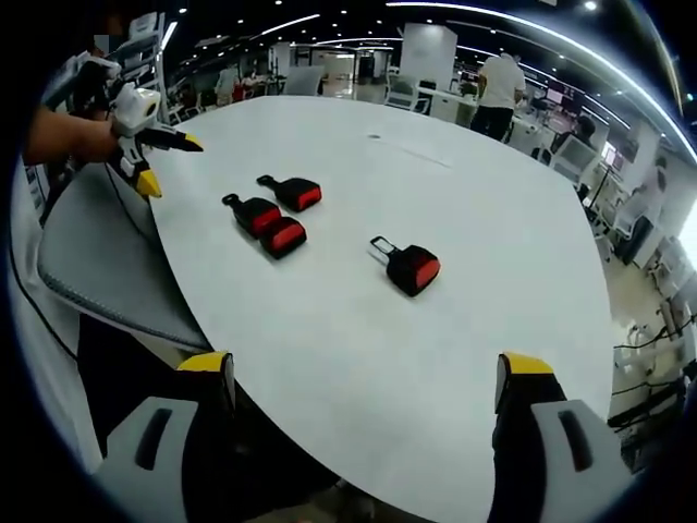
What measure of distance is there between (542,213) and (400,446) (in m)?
0.63

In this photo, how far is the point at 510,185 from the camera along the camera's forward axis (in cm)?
53.9

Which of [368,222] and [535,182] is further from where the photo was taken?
[535,182]

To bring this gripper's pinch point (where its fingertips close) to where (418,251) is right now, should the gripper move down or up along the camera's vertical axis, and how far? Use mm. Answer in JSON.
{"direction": "up", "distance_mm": 74}

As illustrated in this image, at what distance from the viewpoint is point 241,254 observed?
28.1cm

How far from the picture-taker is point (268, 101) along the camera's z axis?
1.17m

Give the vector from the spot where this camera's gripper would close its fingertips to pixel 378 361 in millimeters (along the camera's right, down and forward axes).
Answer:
(19, 31, 74)

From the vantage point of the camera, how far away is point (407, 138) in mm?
681

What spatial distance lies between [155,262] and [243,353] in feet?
0.76

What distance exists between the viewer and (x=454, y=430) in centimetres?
14.9

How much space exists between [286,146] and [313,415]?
0.61 m

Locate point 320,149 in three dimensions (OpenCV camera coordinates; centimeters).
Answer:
(-8.7, -29.1, 55.2)

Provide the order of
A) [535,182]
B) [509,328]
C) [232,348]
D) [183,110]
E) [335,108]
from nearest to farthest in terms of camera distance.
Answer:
1. [232,348]
2. [509,328]
3. [535,182]
4. [335,108]
5. [183,110]

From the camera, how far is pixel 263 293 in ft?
0.80

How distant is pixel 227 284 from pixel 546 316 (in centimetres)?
42.5

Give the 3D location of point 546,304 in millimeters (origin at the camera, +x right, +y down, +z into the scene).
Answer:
(285, 64, 250)

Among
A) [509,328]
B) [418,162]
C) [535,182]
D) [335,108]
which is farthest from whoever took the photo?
[335,108]

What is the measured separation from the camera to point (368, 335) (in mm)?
219

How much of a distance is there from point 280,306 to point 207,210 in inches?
10.03

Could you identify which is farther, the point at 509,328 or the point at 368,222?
the point at 368,222

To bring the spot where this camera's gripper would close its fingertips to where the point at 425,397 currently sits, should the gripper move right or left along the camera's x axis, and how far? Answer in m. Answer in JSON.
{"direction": "right", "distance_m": 0.060}

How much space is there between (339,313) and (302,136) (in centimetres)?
60.3

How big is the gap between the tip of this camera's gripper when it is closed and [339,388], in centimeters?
7.4

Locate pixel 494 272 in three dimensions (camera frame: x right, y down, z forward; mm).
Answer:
(203, 17, 289)

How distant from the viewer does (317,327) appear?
0.723 ft

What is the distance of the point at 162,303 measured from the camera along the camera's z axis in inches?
8.27

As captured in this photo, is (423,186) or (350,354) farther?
(423,186)
